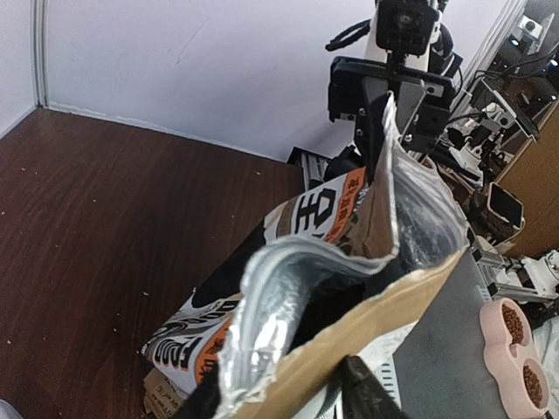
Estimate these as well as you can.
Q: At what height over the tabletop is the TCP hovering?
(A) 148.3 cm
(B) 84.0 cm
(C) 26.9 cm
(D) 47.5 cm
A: C
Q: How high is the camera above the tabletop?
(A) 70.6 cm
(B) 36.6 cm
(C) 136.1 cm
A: B
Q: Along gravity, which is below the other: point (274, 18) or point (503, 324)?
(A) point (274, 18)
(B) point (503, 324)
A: B
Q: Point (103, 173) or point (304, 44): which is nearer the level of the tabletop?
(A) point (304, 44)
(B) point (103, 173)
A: B
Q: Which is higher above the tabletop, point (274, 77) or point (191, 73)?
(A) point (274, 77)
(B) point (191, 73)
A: A
